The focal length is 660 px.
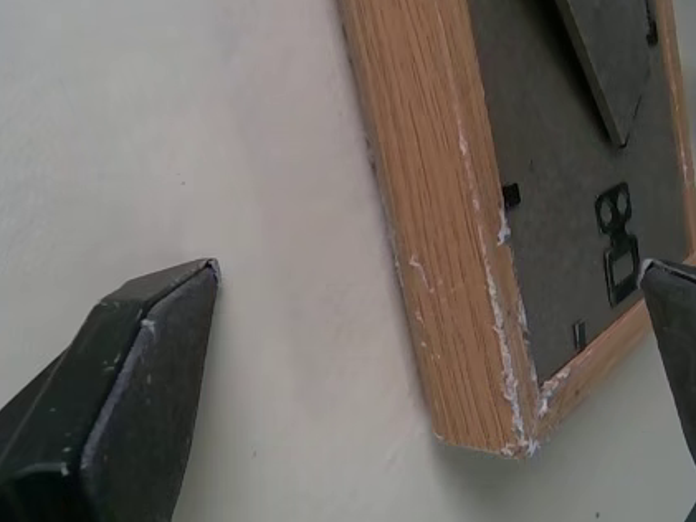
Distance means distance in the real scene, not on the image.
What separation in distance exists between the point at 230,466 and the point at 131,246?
0.04m

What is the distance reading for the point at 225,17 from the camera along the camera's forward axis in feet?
0.37

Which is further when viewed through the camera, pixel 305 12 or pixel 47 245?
pixel 305 12

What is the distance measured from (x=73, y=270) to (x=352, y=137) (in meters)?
0.06

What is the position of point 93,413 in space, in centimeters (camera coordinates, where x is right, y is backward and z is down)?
(-2.5, -6.5, 1.5)

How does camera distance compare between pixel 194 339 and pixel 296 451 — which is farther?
pixel 296 451

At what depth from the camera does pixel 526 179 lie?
0.425 feet

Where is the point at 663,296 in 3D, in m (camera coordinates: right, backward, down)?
(0.047, -0.095, 0.005)

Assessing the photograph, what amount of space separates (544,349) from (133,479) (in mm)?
90

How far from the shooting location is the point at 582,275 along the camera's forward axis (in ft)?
0.48

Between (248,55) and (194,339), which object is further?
(248,55)

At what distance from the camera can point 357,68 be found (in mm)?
126

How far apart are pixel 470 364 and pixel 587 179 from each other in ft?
0.18

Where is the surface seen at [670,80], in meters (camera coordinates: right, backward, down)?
(0.099, -0.193, -0.056)

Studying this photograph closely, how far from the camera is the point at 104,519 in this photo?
6.5 cm

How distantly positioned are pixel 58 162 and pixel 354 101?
59 millimetres

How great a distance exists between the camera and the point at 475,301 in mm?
123

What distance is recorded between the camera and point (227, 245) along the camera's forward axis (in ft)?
0.36

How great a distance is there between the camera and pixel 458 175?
0.12 m

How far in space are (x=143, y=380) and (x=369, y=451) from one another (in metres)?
0.07

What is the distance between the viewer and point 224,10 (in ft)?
0.37
